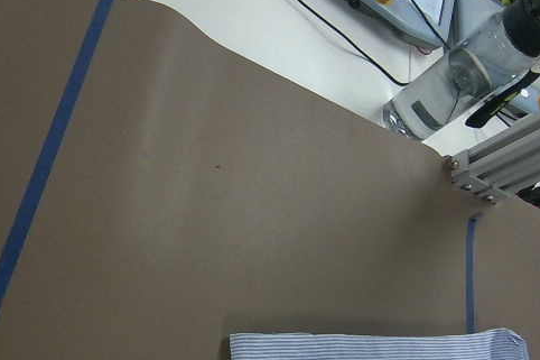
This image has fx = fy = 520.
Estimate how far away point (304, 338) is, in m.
0.397
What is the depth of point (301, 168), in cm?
45.5
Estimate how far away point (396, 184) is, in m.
0.504
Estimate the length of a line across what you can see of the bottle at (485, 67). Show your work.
Physical size ≈ 6.6 cm
Endpoints: (463, 40), (500, 87)
Size in the image = √((500 - 463)² + (87 - 40)²) = 60 px
